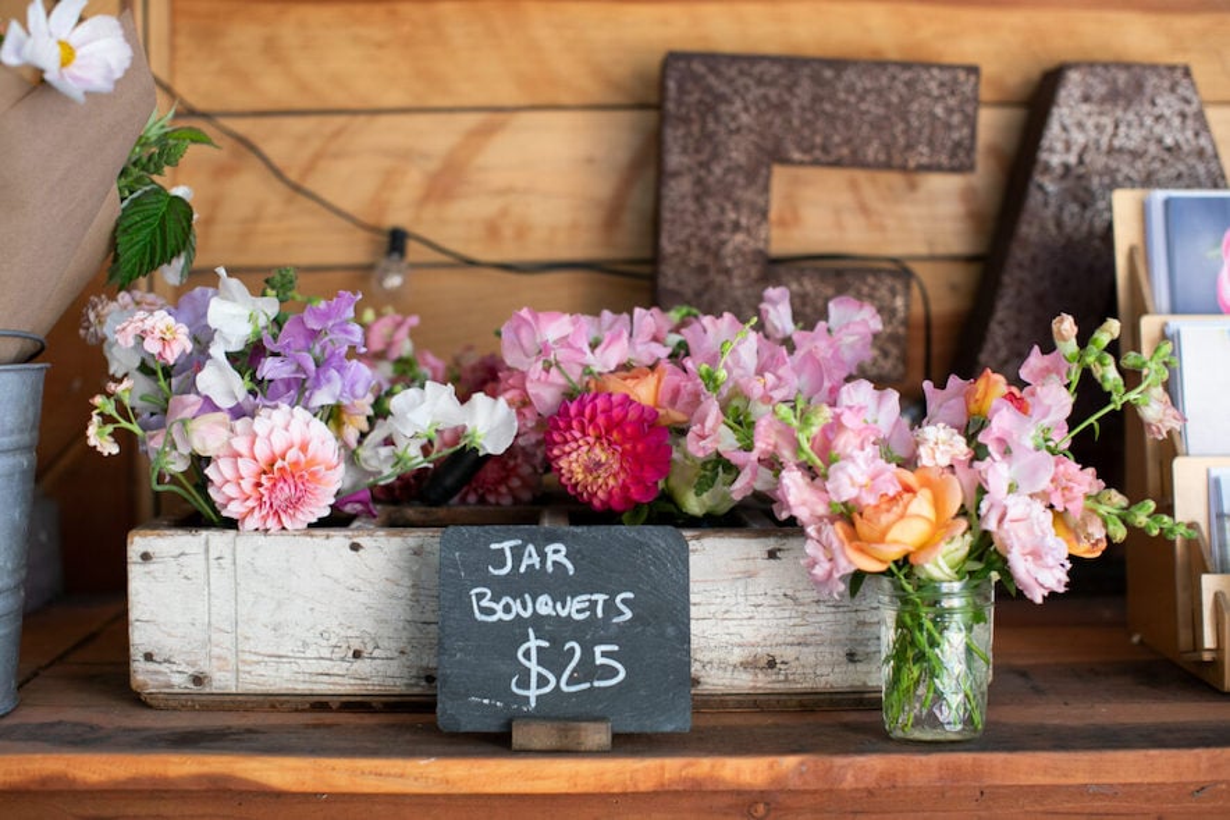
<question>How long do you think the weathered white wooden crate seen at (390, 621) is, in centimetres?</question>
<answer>about 56.6 cm</answer>
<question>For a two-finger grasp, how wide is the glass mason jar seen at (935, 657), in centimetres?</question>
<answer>about 7.9 cm</answer>
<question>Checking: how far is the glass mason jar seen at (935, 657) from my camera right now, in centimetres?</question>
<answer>about 136.1 cm</answer>
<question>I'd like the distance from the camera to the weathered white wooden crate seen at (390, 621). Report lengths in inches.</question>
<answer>about 56.3 in</answer>
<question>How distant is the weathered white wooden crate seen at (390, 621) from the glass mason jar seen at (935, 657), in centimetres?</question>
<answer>about 40.8 cm</answer>
